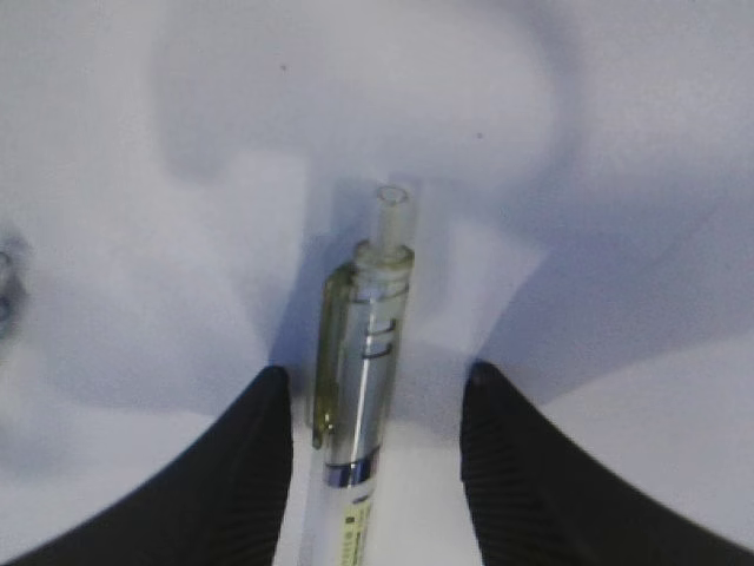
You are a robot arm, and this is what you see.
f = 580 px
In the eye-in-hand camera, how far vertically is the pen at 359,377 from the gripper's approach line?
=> Should be 7 millimeters up.
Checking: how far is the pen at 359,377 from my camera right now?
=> The depth is 110 millimeters.
